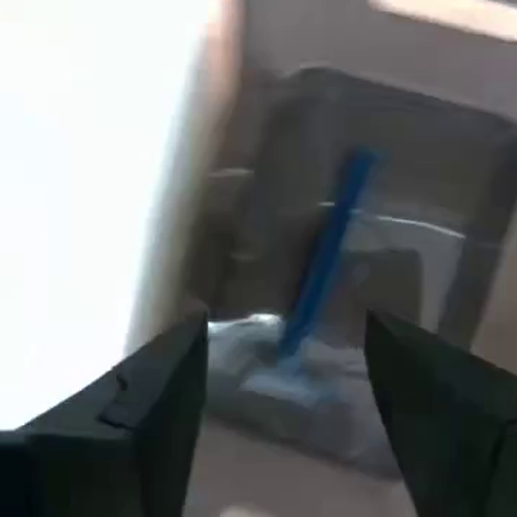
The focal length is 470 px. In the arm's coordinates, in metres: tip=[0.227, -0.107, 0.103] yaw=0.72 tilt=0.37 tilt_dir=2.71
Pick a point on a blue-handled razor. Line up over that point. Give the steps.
Blue-handled razor: pixel (319, 273)
Where the gripper would land: (313, 291)
Offset right in the picture ≈ 0.003 m
Offset up in the picture ≈ 0.008 m
Picture right, in the arm's axes = (cos(yaw), sin(yaw)) = (cos(0.72), sin(0.72)) = (0.752, 0.659)
Picture up, in the arm's axes = (-sin(yaw), cos(yaw)) = (-0.659, 0.752)
Move = offset right × picture right + offset up × picture up = 0.003 × (0.752, 0.659) + 0.008 × (-0.659, 0.752) = (-0.003, 0.008) m
Target = tip + move = (0.227, -0.107) + (-0.003, 0.008) = (0.224, -0.099) m
Length of the move = √((-0.003)² + 0.008²) = 0.009 m
Lined up before the move (within 0.02 m)? 0.009 < 0.02, so yes
